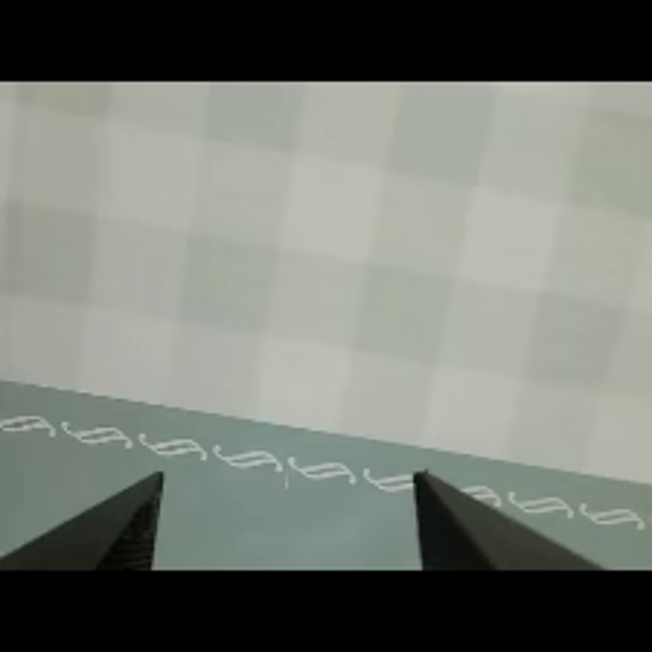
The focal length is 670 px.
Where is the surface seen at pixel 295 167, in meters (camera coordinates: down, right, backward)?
(-0.085, 0.005, -0.289)

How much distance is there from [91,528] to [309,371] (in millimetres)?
168

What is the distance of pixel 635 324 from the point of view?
304 millimetres

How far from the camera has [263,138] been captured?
0.939 feet

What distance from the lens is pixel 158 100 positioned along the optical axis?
0.926ft

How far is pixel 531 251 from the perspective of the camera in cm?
29.7

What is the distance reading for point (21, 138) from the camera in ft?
0.933

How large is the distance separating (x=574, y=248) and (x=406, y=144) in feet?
0.291

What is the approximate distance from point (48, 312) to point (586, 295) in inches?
9.53

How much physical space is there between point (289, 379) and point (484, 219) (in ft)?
0.367

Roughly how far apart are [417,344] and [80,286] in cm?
15.4

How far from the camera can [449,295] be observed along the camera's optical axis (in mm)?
300

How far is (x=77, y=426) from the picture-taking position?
30.8cm

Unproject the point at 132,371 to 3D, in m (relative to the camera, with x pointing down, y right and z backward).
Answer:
(0.004, -0.069, -0.305)

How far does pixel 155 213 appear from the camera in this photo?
0.956 ft

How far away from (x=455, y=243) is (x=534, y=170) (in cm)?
4.5

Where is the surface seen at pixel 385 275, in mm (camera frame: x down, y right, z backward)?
(-39, 46, -298)

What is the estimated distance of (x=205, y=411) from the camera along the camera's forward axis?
0.309 metres
